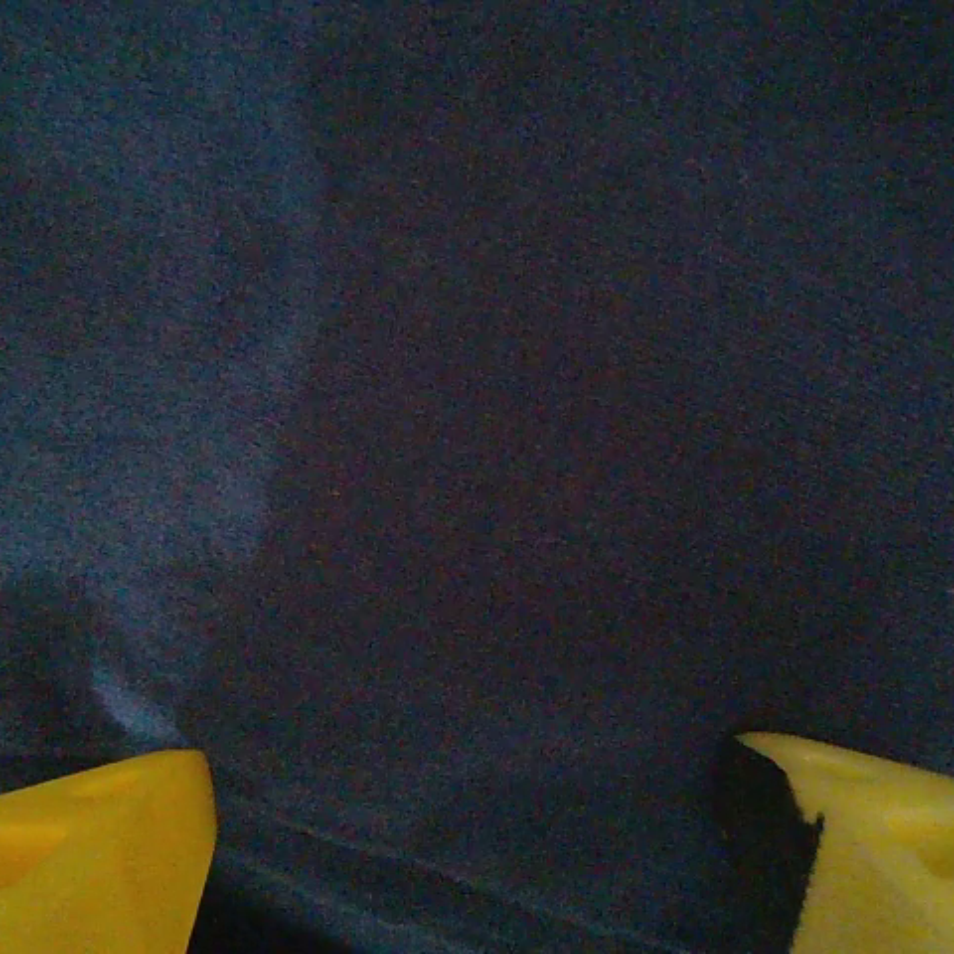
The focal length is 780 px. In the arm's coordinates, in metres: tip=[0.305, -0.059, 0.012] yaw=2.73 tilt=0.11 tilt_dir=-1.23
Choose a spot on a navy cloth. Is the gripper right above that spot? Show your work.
Navy cloth: pixel (487, 398)
Spot straight below the gripper: (468, 753)
Gap right in the image ≈ 0.002 m
Gap up in the image ≈ 0.045 m
Image right, in the arm's axes = (cos(yaw), sin(yaw)) = (cos(2.73), sin(2.73)) = (-0.916, 0.400)
Image up, in the arm's axes = (-sin(yaw), cos(yaw)) = (-0.400, -0.916)
Move = gap right × image right + gap up × image up = 0.002 × (-0.916, 0.400) + 0.045 × (-0.400, -0.916) = (-0.020, -0.040) m
Goal = tip + move = (0.305, -0.059) + (-0.020, -0.040) = (0.285, -0.099) m
Length of the move = √((-0.020)² + (-0.040)²) = 0.045 m
Lined up (within 0.02 m)? 0.045 ≥ 0.02, so no
